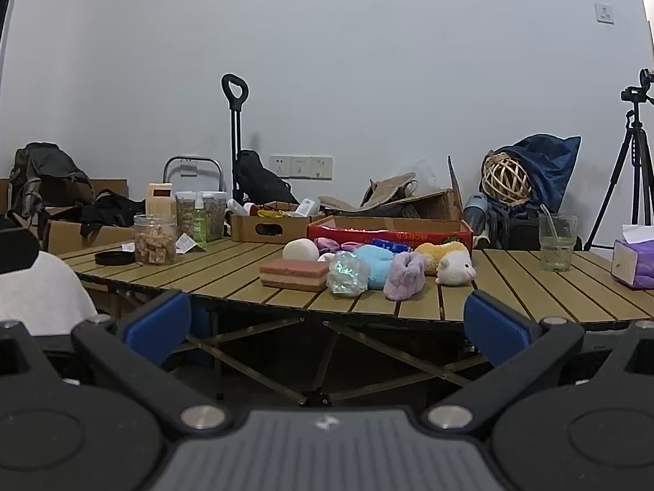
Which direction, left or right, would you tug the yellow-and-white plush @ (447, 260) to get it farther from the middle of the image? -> right
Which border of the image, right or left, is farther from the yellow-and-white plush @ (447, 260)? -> left
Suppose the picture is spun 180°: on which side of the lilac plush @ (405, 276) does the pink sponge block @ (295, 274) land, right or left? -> right
